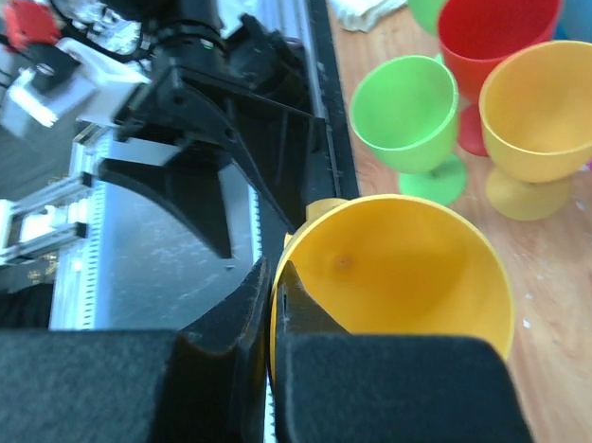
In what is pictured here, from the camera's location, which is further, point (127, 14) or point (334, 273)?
point (127, 14)

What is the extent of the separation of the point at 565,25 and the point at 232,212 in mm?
427

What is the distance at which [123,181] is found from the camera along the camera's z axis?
0.268m

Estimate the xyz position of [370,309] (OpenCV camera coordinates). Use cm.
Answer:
(3.5, 4.1, 17.1)

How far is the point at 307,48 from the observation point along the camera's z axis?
0.580 metres

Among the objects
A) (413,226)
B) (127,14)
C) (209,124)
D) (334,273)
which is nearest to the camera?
(413,226)

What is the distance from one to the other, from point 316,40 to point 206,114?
45.8cm

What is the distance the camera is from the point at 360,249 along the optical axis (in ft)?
0.556

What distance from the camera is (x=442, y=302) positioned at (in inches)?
5.97

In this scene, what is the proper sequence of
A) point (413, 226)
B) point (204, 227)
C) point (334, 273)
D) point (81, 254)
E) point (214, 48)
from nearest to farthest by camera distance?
point (413, 226)
point (334, 273)
point (214, 48)
point (204, 227)
point (81, 254)

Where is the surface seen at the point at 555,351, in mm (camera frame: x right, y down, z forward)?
(235, 118, 333)

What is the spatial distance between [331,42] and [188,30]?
375 millimetres

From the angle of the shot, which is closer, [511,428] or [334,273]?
[511,428]

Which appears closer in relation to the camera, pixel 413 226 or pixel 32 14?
pixel 413 226

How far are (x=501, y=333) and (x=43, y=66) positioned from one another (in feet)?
0.773

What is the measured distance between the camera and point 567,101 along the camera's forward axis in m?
0.287

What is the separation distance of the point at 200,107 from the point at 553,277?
13.87 inches

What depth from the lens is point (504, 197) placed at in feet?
1.274

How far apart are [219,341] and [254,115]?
179 millimetres

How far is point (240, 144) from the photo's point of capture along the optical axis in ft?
0.693

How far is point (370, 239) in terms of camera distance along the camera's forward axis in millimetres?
164

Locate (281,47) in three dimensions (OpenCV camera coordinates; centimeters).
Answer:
(-1.7, -21.3, 44.8)

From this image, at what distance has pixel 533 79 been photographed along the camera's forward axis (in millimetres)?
278
